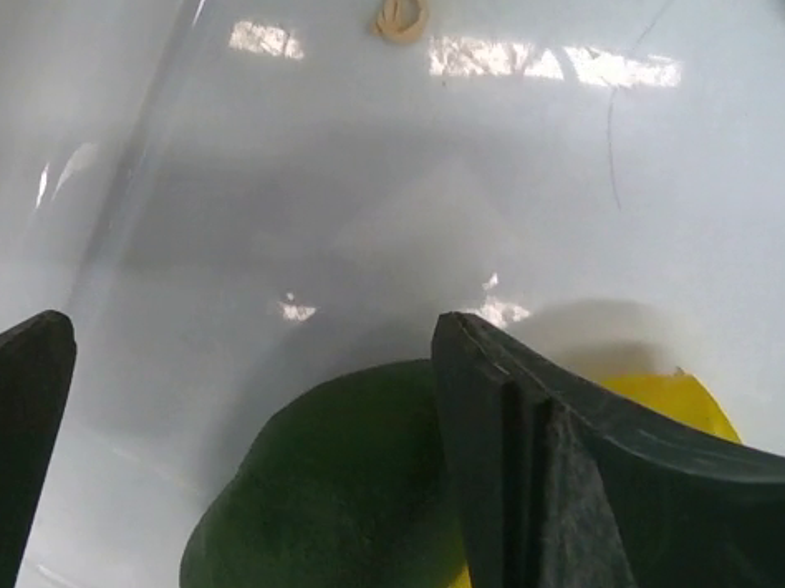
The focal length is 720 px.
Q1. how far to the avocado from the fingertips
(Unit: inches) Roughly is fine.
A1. roughly 2 in

